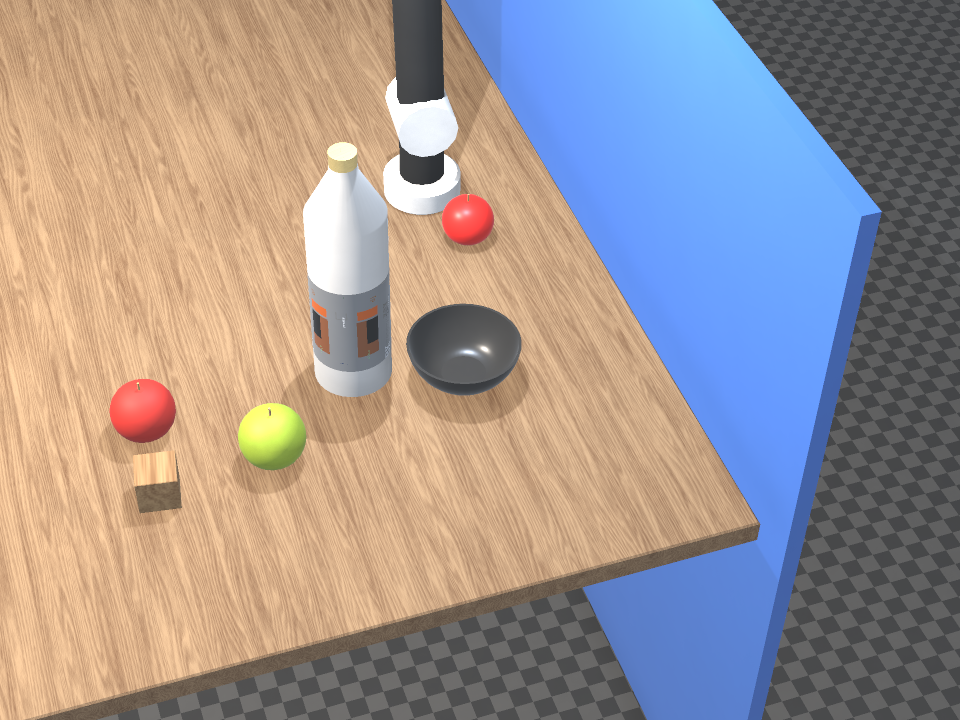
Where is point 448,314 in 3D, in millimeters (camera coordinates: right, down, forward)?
(-36, -52, 1935)

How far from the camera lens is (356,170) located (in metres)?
1.717

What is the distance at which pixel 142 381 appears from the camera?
1819 millimetres

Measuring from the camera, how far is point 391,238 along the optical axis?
209.0 cm

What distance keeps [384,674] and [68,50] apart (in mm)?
1000

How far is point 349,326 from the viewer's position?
181.8cm

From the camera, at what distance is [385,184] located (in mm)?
2125

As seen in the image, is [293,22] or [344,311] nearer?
[344,311]

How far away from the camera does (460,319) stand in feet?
6.366

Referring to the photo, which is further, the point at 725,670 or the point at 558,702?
the point at 558,702

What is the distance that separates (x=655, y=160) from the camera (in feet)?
6.284

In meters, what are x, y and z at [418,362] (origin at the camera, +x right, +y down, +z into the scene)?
(-0.069, 0.003, 1.903)

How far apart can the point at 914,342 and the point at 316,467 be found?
1.513 m

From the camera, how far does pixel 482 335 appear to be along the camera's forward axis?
1941 millimetres

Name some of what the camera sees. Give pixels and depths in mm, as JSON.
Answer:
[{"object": "bottle", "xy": [348, 278], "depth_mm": 1770}, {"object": "cube", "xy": [157, 481], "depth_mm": 1743}]

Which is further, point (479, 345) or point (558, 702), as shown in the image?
point (558, 702)

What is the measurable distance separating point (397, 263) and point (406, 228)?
6.7cm

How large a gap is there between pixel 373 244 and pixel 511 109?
70.1 centimetres
